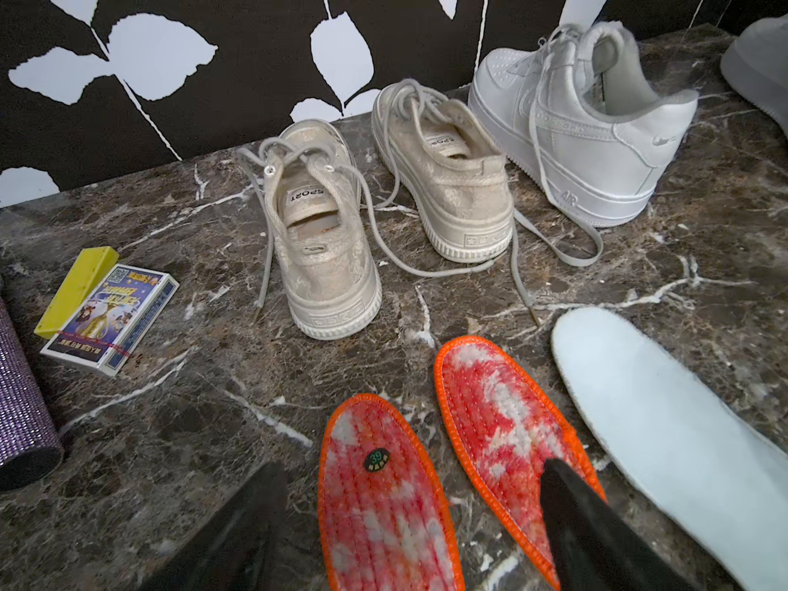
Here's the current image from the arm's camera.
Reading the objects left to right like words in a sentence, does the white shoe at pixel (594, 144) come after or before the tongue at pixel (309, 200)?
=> after
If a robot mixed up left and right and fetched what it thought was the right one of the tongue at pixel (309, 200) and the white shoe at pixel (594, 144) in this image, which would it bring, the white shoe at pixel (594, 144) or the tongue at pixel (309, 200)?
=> the tongue
